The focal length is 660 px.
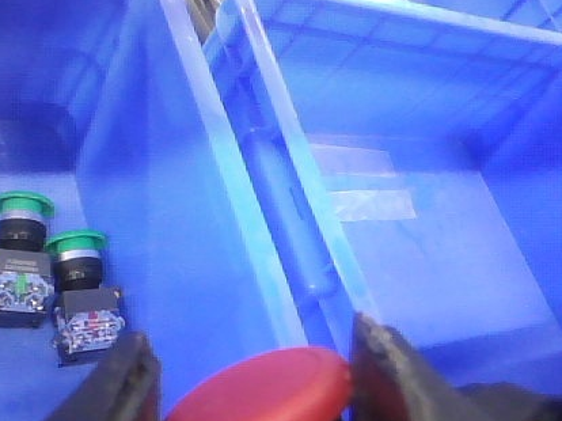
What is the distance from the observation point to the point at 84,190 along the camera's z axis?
45.3cm

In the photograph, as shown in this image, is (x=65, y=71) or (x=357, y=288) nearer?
(x=357, y=288)

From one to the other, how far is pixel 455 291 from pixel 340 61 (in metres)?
0.250

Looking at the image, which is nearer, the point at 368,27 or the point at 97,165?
the point at 97,165

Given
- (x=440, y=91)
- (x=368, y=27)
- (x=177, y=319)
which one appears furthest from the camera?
(x=440, y=91)

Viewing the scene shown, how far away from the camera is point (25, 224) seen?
39.5 centimetres

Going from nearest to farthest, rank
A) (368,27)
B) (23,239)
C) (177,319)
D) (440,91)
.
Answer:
1. (177,319)
2. (23,239)
3. (368,27)
4. (440,91)

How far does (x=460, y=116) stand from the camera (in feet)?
2.332

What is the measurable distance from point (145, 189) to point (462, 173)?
17.65 inches

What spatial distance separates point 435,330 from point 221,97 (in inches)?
12.05

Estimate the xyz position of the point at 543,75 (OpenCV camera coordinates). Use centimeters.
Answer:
(26.3, -13.5, 68.7)

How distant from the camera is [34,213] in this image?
0.401 metres

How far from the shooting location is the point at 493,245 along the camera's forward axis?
0.704 metres

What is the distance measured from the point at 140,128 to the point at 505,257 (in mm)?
456

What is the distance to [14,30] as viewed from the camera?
389 millimetres

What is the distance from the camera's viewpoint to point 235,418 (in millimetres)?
88

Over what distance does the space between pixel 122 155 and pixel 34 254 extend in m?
0.080

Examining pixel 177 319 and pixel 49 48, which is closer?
pixel 177 319

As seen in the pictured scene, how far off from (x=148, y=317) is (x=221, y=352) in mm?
77

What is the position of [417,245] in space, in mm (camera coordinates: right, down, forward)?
(130, 33, 643)

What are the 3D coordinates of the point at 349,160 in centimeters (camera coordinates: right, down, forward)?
(6.6, -4.8, 64.4)

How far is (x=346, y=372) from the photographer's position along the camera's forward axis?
10.3 centimetres

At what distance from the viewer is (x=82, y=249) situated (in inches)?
16.02
